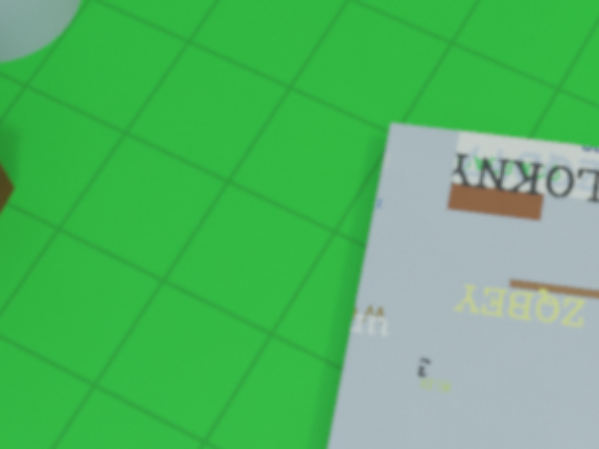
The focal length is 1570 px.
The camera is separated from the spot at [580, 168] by 0.507 metres.
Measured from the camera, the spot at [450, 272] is 0.496 metres away.
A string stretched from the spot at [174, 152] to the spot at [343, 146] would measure 0.058 metres.
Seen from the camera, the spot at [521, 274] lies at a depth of 0.493 metres.
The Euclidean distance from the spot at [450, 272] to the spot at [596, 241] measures 0.048 metres.
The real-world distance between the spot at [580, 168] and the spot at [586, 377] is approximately 0.073 metres.
